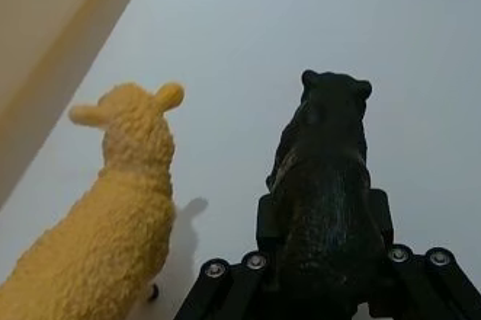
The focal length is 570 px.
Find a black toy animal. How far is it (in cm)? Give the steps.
Position in the image: (332, 255)
Endpoints: (272, 201), (369, 193)
Size in the image = sqrt((369 - 272)**2 + (201 - 193)**2) = 97 px
True size ~ 2.6 cm
Distance = focal length * true size / size in the image = 570 * 2.6 / 97 = 15.3 cm
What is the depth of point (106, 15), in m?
0.276
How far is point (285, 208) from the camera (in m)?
0.152
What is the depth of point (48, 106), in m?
0.233
